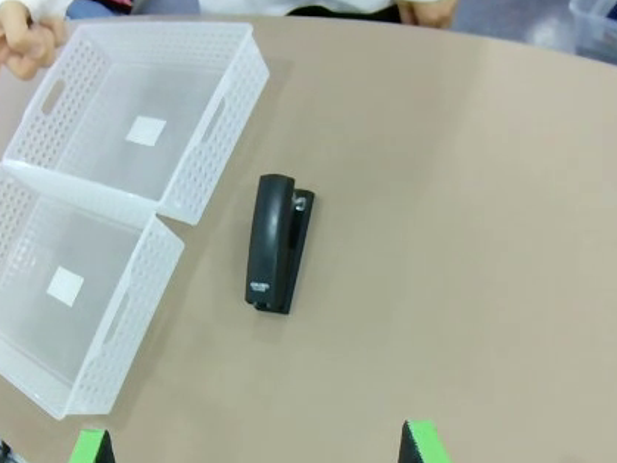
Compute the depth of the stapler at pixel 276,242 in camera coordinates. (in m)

About 0.447 meters

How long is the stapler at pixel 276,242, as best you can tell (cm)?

About 11.4 centimeters

